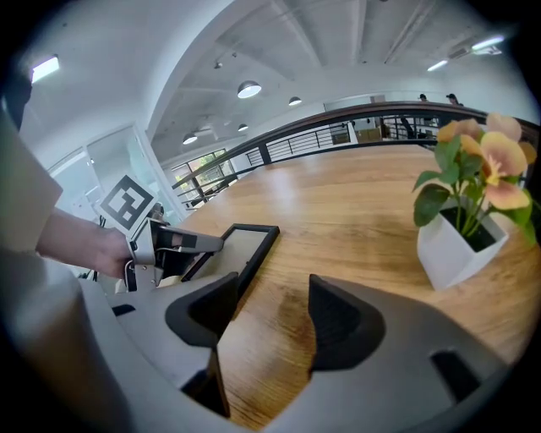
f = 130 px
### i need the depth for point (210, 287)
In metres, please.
Around 0.065 metres.

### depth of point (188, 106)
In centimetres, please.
Around 259.3 centimetres.

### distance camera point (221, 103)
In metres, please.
Around 3.264 metres.

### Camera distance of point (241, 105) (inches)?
Around 150.2 inches.

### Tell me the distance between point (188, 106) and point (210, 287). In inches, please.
Around 183.1 inches.

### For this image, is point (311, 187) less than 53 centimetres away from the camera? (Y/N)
Y.

